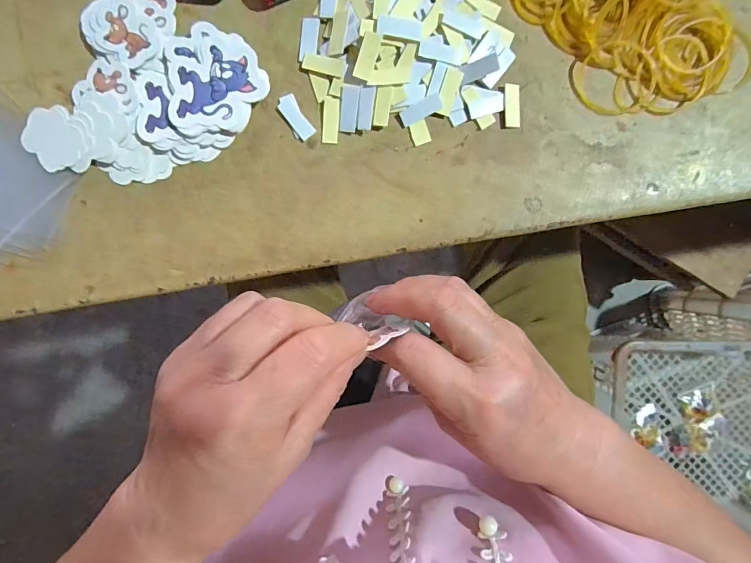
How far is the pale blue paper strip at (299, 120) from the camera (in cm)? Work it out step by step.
Endpoints: (281, 96), (309, 139)
Real size ≈ 3.3 cm
Size in the image = √((309 - 281)² + (139 - 96)²) = 51 px
Focal length ≈ 400 px
Distance = focal length · real size / size in the image = 400 · 3.3 / 51 = 25.9 cm
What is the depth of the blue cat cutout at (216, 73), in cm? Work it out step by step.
Endpoints: (199, 21), (199, 136)
Real size ≈ 7.2 cm
Size in the image = 136 - 21 = 115 px
Distance = focal length · real size / size in the image = 400 · 7.2 / 115 = 25.0 cm
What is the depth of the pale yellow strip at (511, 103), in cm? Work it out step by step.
Endpoints: (511, 83), (512, 128)
Real size ≈ 3.0 cm
Size in the image = √((512 - 511)² + (128 - 83)²) = 45 px
Distance = focal length · real size / size in the image = 400 · 3.0 / 45 = 26.7 cm
